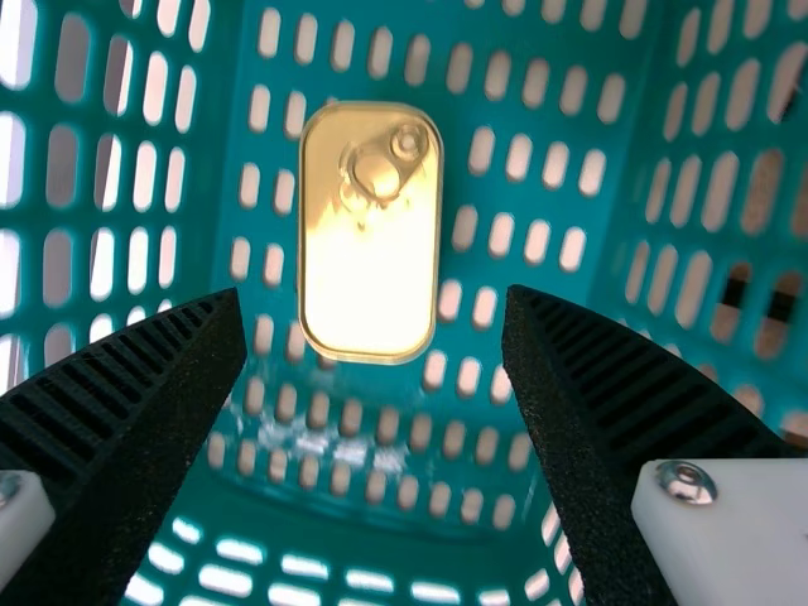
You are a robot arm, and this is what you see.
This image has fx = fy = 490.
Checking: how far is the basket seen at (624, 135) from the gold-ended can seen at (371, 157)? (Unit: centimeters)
Close to 12.1 cm.

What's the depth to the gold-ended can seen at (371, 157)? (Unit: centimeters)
Roughly 19.9 cm.

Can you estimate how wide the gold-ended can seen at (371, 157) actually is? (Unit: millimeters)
I'd put it at 58 mm.

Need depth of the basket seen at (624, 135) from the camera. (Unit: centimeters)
I'd say 22.9 cm.

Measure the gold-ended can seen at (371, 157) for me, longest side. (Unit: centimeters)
Around 10.7 cm, longest side.

